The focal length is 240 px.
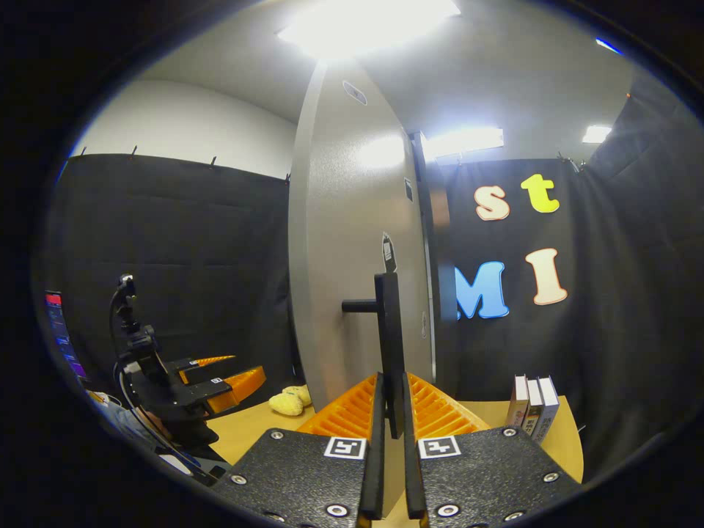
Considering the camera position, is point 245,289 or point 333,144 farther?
point 245,289

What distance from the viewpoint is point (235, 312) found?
96.3cm

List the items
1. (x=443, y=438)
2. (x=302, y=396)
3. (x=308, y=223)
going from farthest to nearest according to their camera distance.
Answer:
(x=302, y=396), (x=308, y=223), (x=443, y=438)

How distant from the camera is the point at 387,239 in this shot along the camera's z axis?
0.258m

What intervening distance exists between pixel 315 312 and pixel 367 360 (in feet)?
0.245

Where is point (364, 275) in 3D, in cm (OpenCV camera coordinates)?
(1.0, 1.1, 19.6)

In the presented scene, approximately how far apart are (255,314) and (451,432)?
1.107m

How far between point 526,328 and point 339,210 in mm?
1070

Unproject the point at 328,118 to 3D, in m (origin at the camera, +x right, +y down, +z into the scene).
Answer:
(-0.027, -0.142, 0.167)

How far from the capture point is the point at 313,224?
0.145 metres

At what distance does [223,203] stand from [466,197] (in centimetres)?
125.1

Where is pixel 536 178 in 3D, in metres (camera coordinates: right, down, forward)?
(1.011, -0.572, 0.947)

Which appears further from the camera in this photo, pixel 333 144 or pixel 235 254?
pixel 235 254

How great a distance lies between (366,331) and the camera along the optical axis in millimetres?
184

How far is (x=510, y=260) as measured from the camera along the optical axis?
3.067 ft

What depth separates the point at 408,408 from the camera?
9.1cm

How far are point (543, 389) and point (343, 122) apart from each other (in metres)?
0.719

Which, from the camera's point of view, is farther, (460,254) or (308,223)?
(460,254)

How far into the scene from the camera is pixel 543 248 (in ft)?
2.785

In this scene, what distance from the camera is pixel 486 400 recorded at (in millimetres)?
812

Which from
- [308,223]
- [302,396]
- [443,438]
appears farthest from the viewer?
[302,396]

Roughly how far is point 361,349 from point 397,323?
0.180ft

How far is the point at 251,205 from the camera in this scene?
1.099 m
